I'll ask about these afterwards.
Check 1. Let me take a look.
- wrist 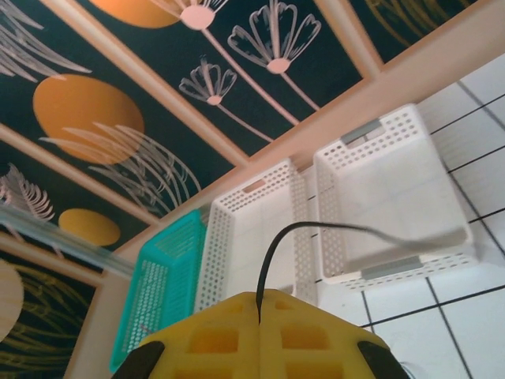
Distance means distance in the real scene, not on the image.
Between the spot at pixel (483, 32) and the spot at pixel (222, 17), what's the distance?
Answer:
47.9 cm
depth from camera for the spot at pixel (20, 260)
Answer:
85.1 cm
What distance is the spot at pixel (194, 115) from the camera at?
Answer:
68.0 cm
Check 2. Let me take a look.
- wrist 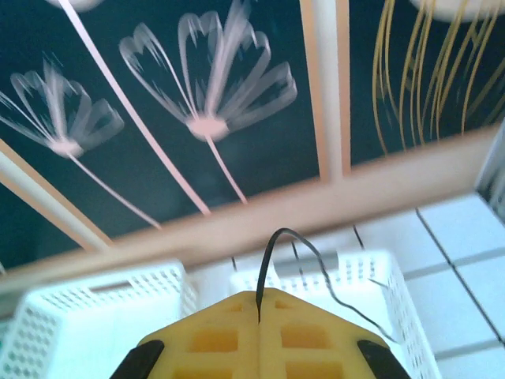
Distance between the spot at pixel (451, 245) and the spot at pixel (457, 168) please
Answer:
11.7 cm
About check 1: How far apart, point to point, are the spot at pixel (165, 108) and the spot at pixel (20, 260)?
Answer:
61.4 cm
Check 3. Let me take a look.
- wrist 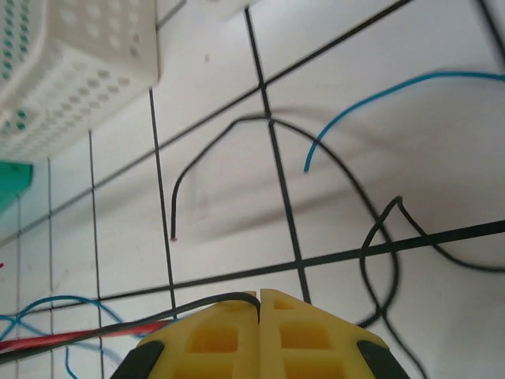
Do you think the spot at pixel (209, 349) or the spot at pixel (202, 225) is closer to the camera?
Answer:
the spot at pixel (209, 349)
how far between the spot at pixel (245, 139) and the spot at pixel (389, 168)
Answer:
8.2 cm
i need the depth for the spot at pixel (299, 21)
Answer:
16.5 cm
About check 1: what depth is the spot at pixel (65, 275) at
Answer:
92.4 cm
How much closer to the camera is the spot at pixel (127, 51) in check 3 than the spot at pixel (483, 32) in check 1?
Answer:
35.2 cm
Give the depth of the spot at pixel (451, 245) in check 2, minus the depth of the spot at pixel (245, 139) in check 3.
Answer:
25.7 cm
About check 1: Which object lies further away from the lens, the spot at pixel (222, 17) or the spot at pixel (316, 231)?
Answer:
the spot at pixel (316, 231)
